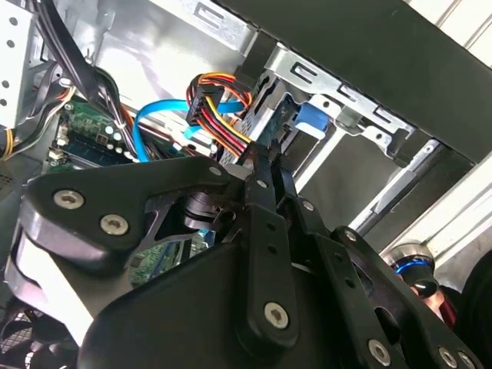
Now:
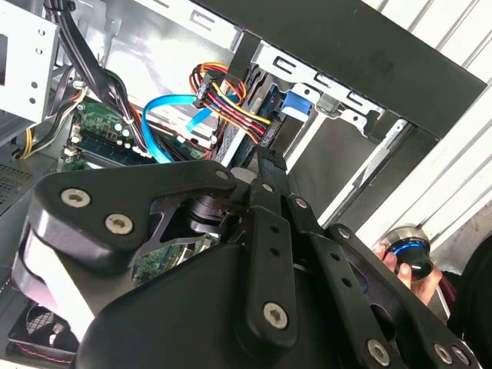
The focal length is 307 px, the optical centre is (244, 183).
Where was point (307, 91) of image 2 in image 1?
[326, 104]
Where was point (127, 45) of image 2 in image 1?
[122, 41]
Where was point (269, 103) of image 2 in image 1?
[279, 114]
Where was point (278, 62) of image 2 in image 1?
[297, 69]
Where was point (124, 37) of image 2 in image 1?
[118, 32]
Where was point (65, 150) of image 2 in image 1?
[50, 152]
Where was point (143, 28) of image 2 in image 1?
[140, 23]
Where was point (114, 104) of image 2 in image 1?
[104, 106]
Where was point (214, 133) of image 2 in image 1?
[214, 141]
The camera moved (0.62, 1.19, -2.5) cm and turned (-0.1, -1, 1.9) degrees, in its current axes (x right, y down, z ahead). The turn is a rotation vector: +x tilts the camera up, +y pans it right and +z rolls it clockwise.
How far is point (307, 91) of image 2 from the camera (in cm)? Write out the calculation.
In image 1: (326, 104)
Lens distortion: small
Without the rotation = (326, 104) rotated by (0.1, 1, -1.9) degrees = (329, 100)
Disparity in x = 329 - 307 = 22 px
Pixels from centre = 329 - 244 = 85 px
Depth = (focal length * move right - pixels from centre * move ahead) / disparity = (307 * 0.62 - 85 * (-2.5)) / 22 = (190.34 - (-212.5)) / 22 = 402.84 / 22 = 18.3 cm
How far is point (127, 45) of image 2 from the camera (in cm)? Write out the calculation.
In image 1: (122, 41)
Lens distortion: small
Without the rotation = (122, 41) rotated by (0.1, 1, -1.9) degrees = (123, 45)
Disparity in x = 123 - 127 = -4 px, too small to triangulate
Depth by eye: about 31.1 cm
